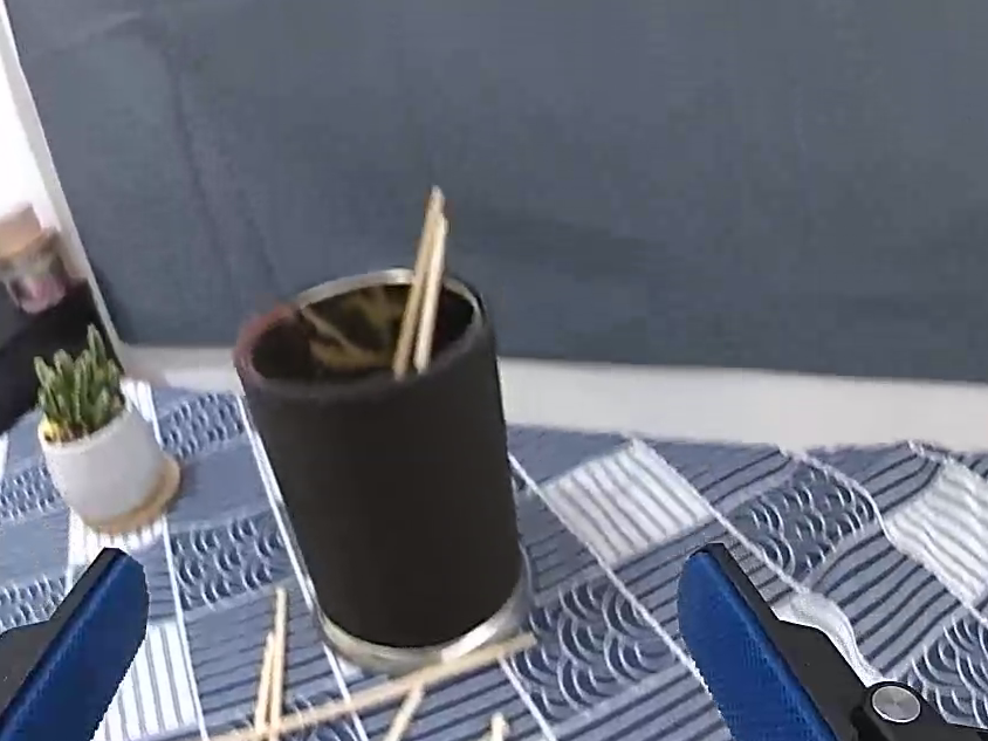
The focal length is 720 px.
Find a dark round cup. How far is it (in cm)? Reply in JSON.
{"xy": [389, 471], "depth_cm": 27.1}
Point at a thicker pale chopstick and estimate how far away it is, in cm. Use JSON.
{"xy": [473, 661], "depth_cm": 32.5}
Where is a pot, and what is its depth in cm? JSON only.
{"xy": [109, 477], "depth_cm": 43.7}
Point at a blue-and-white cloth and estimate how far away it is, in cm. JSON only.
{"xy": [941, 540], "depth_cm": 31.0}
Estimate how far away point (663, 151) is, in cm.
40.7
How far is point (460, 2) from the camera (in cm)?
40.4
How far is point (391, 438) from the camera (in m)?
0.26
